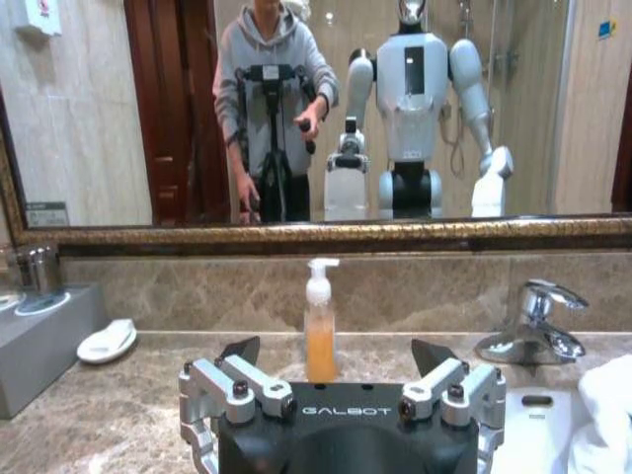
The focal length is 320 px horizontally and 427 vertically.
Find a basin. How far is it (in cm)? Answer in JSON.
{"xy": [545, 417], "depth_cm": 42.1}
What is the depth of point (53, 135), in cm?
70.4
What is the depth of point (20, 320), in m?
0.459
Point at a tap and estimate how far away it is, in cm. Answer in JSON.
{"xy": [529, 341], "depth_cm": 42.8}
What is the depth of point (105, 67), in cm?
84.9
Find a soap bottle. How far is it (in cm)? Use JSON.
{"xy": [319, 315], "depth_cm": 42.9}
